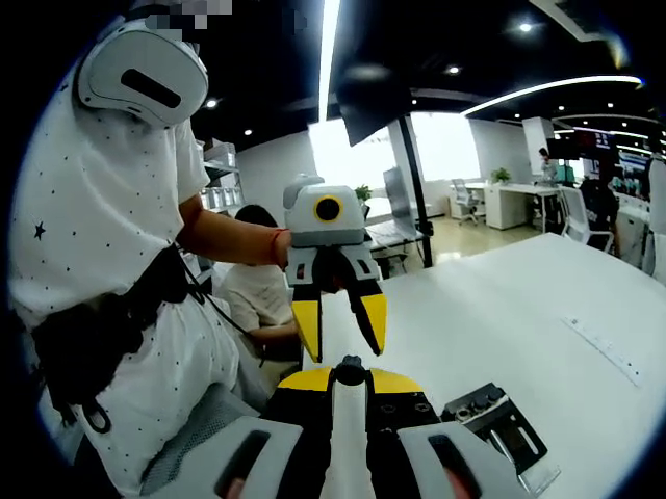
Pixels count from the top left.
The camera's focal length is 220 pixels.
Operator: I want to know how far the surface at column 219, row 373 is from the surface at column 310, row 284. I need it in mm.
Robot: Around 181 mm.
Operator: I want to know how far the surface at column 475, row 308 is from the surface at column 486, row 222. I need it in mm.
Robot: Around 3930 mm.
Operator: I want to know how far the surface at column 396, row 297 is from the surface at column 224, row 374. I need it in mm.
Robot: Around 479 mm.
